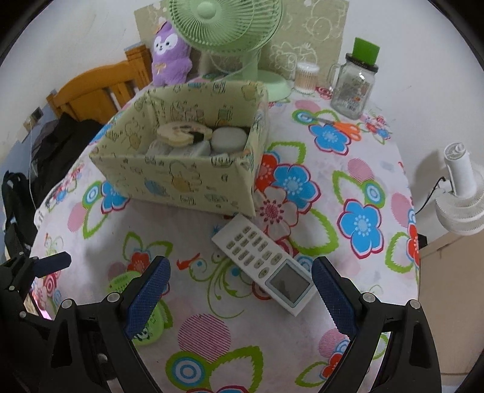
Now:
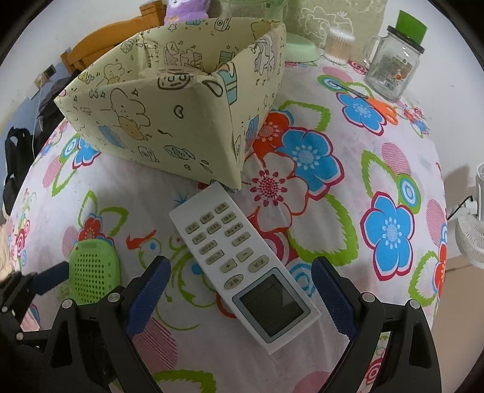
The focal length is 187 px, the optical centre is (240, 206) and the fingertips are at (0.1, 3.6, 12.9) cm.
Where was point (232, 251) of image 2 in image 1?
[259, 254]
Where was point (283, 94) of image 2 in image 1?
[268, 137]
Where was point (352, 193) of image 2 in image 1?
[328, 204]
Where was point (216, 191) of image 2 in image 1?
[240, 219]
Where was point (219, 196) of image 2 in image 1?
[243, 222]
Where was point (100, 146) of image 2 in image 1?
[135, 194]
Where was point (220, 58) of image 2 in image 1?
[219, 115]
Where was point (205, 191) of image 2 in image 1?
[233, 220]
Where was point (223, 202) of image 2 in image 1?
[247, 225]
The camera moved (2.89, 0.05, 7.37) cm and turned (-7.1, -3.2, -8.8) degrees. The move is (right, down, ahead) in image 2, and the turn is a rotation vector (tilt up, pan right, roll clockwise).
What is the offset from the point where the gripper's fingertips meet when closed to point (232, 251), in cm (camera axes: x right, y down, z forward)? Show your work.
In image 1: (259, 254)
Lens distortion: small
Without the rotation = (259, 254) rotated by (7.1, 3.2, 8.8) degrees = (263, 233)
Shift in x = 263 - 232 = 31 px
Pixels from centre = 263 - 240 = 23 px
Depth = (focal length × move right - pixels from centre × move ahead) / shift = (187 × 2.89 - 23 × 7.37) / 31 = (540.43 - 169.51) / 31 = 370.92 / 31 = 12.0 cm
Right of the camera = (x - centre x) × depth / focal length = (232 - 240) × 12.0 / 187 = -0.5 cm
Down from the camera = (y - centre y) × depth / focal length = (251 - 206) × 12.0 / 187 = 2.9 cm
Offset = (right, down, depth) - fingertips = (-0.5, 2.9, 12.0) - (0.1, 3.6, 12.9) = (-0.6, -0.7, -0.9) cm
Would the fingertips close on that exact spot? yes
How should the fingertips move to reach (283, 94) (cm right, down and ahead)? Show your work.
In image 1: (268, 137)
Lens distortion: too large to triangulate
Depth by eye ≈ 20.2 cm
Right of the camera ≈ 5.5 cm
Down from the camera ≈ -14.3 cm
Offset = (right, down, depth) - fingertips = (5.5, -14.3, 20.2) - (0.1, 3.6, 12.9) = (5.4, -17.9, 7.3) cm
Would the fingertips close on that exact spot? no
